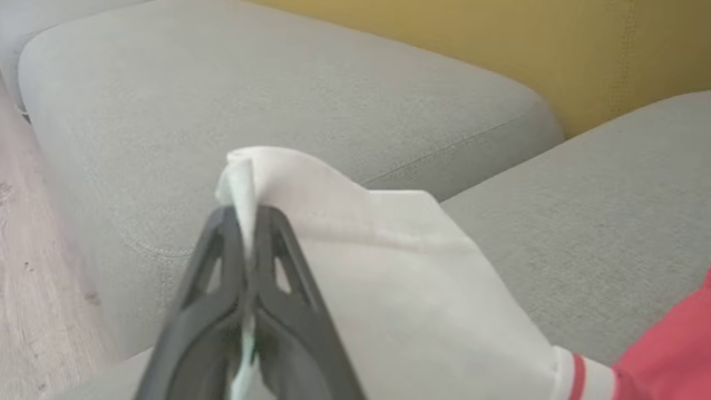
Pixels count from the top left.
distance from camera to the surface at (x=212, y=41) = 89.1 centimetres.
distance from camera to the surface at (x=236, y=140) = 58.9 centimetres.
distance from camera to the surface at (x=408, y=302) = 12.4 centimetres.
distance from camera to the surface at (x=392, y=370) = 12.4 centimetres.
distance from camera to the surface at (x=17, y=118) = 163.7 centimetres.
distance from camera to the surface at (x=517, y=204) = 45.4 centimetres.
